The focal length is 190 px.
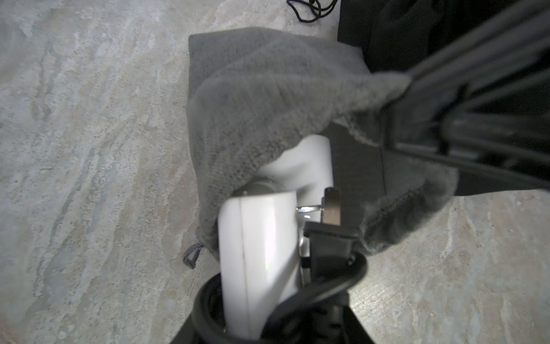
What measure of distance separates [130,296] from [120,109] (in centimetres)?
18.3

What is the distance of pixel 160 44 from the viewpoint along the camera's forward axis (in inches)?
9.65

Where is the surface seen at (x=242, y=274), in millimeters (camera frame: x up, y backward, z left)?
(-31, -65, 10)

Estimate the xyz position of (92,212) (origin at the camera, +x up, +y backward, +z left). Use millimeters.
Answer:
(-34, -189, 175)

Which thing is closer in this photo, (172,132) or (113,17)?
(172,132)

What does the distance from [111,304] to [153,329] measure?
4.3cm

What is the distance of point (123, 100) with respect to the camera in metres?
0.22

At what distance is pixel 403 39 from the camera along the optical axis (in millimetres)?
174

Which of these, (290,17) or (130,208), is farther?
(290,17)

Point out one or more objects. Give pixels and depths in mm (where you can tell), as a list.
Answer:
- grey pouch (267, 104)
- white hair dryer (259, 246): 65 mm
- cord (333, 285)

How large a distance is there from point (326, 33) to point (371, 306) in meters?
0.34

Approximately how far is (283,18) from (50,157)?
0.33 metres

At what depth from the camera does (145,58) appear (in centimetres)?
23.8

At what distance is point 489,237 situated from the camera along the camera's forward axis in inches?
9.41

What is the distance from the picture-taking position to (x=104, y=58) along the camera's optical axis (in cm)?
23.1

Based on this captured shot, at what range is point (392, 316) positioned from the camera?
0.20 m

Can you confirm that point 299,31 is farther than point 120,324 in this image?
Yes

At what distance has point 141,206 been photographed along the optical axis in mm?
196
